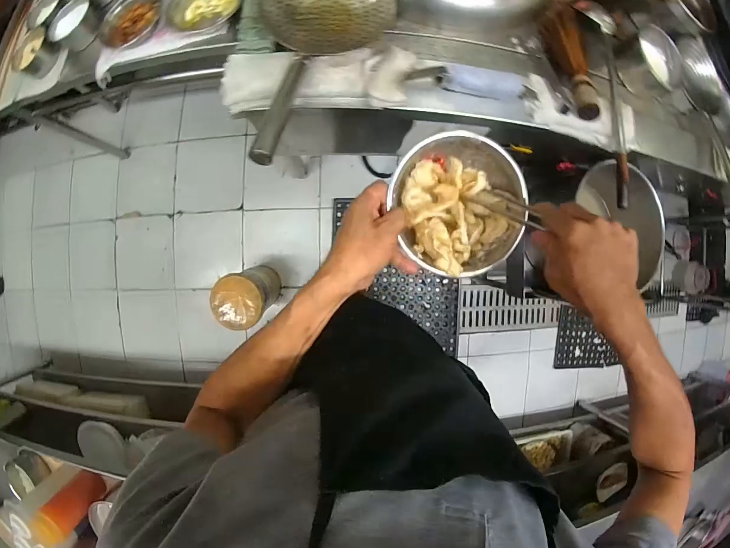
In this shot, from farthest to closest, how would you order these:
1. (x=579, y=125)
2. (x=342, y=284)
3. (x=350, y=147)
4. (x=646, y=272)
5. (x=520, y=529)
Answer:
1. (x=350, y=147)
2. (x=646, y=272)
3. (x=579, y=125)
4. (x=342, y=284)
5. (x=520, y=529)

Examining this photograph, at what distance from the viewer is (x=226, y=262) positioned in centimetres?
126.4

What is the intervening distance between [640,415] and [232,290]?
0.941 m

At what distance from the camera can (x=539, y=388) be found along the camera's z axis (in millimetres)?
1369

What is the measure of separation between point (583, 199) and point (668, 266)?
731mm

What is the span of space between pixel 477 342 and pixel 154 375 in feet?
4.128

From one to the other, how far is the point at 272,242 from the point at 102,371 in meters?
0.876

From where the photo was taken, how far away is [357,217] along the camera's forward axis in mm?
377

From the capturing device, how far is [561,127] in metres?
0.555

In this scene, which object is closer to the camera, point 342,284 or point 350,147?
point 342,284

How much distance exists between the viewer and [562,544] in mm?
204

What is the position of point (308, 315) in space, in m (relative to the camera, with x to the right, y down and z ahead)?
(-0.057, 0.042, 0.371)

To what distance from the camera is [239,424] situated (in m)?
0.351

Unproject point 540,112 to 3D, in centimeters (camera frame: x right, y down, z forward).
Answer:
(30.2, -28.3, 54.5)

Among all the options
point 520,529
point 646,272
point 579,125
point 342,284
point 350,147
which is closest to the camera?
point 520,529

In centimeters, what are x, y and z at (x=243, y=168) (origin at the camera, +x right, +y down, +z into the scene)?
(-44.2, -37.8, 124.3)

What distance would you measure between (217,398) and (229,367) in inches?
1.47

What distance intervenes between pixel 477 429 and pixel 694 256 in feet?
6.372

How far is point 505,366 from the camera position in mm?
1375

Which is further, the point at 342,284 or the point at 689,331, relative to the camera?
the point at 689,331

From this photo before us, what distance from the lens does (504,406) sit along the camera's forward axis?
138.8 cm

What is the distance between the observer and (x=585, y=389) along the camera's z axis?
136.0 centimetres
